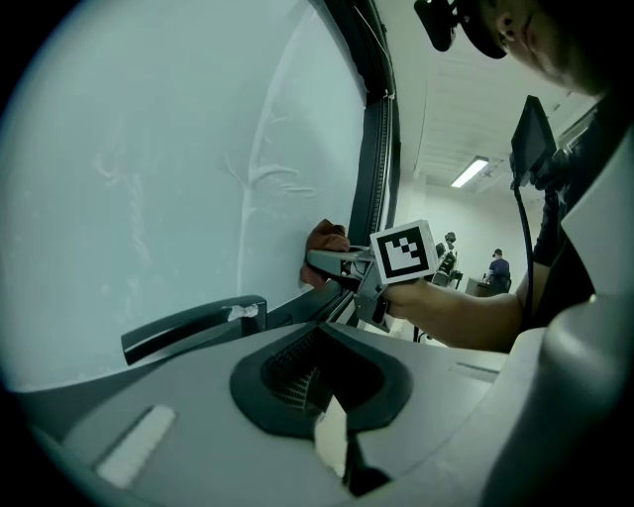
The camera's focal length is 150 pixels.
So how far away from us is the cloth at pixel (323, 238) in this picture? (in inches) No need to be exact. 10 in.
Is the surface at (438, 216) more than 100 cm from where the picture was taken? Yes.
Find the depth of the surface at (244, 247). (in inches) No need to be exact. 6 in.
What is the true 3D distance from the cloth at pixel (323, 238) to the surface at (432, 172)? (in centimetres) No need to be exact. 411 cm.
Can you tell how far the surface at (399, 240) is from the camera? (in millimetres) 161 mm.
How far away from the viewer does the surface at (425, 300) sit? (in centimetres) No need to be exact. 17 cm.
